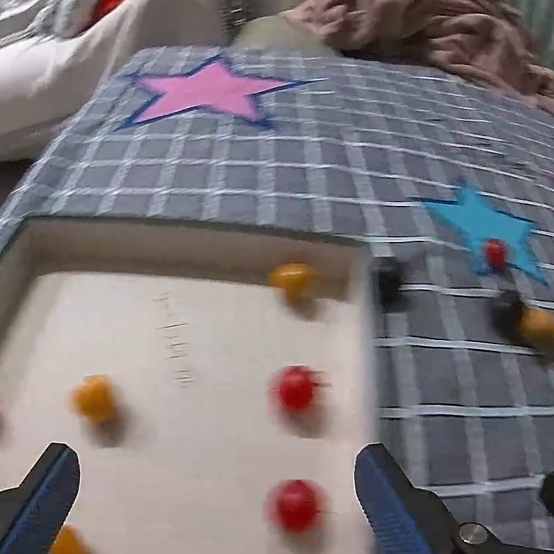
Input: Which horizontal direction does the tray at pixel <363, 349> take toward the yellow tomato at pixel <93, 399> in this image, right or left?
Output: left
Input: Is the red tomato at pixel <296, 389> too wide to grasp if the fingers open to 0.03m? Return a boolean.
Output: false
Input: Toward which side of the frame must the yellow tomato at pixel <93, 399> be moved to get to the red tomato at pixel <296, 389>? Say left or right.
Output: right
